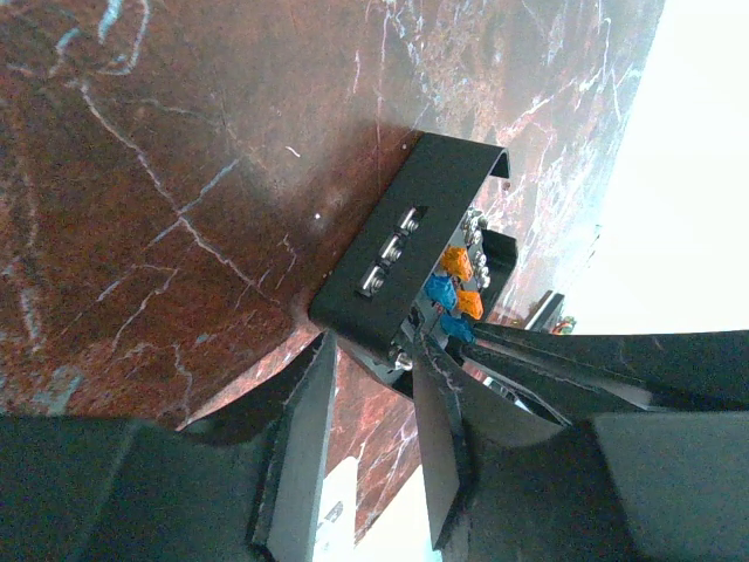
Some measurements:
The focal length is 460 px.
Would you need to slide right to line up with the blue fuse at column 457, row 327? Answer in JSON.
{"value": true}
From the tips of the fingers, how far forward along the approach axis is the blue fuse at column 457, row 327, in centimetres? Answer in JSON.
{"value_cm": 2.5}
